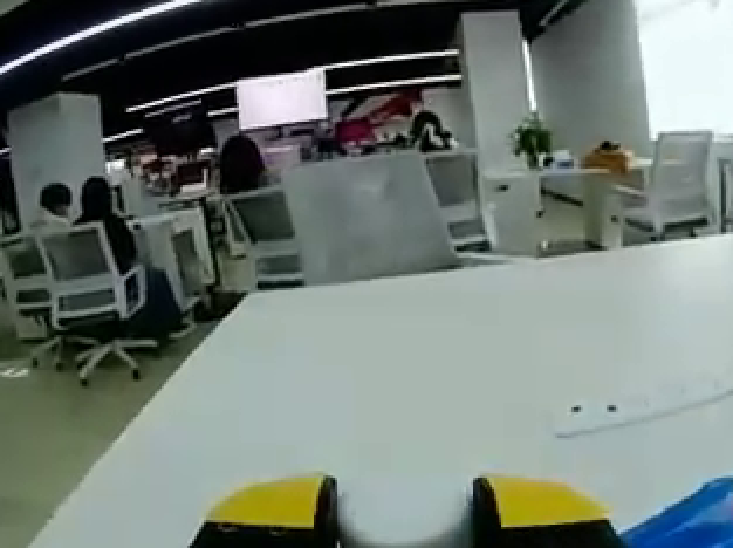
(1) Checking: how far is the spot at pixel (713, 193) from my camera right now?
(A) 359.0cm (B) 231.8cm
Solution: B
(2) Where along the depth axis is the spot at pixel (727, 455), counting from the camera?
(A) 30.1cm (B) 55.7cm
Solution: A
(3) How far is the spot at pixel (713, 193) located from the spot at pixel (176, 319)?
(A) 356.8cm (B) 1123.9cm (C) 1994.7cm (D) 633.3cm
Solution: A
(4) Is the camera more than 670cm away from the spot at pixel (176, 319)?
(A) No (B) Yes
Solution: A
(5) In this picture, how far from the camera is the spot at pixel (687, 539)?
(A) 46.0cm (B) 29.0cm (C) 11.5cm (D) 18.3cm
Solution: D
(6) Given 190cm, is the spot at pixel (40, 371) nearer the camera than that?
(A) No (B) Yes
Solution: A
